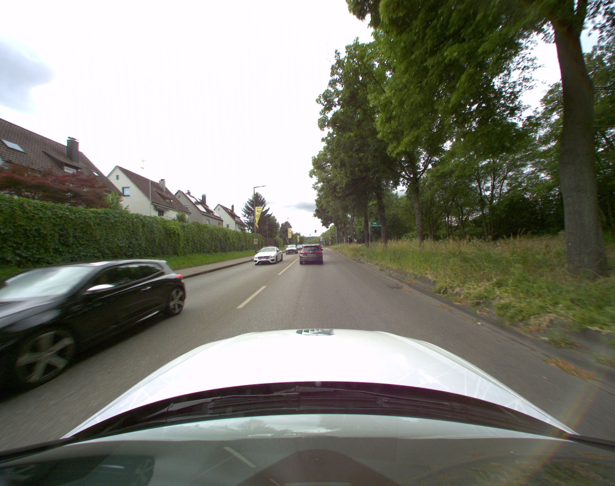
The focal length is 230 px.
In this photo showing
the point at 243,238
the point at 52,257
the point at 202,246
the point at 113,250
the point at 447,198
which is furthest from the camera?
the point at 243,238

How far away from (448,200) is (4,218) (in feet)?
133

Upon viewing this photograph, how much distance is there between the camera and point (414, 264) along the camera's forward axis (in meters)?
9.10

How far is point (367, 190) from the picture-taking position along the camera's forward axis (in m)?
18.5

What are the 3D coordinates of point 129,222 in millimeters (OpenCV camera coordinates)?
(-11380, -1179, 14378)

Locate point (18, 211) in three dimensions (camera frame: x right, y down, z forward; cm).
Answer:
(-1165, -120, 913)

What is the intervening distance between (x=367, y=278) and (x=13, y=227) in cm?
1412

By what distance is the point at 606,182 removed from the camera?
14.5 m

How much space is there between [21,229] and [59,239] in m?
1.41

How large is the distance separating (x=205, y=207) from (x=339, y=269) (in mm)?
47536

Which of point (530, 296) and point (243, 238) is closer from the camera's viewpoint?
point (530, 296)

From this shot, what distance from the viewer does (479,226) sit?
29.6 m

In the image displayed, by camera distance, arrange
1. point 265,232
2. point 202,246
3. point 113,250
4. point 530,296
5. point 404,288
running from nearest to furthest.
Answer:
point 530,296, point 404,288, point 113,250, point 202,246, point 265,232

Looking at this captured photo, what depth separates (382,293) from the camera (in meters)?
6.83

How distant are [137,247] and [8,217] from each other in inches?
244

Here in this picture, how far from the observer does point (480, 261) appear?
6.51 metres

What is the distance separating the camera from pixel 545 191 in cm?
1969

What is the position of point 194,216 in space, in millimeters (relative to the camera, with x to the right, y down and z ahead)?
(-23916, -5007, 46748)

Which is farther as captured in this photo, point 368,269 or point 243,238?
point 243,238

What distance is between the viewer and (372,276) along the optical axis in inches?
408

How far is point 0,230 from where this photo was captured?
28.0 ft

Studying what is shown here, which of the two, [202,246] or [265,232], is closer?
[202,246]

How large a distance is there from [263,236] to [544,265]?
47.6m
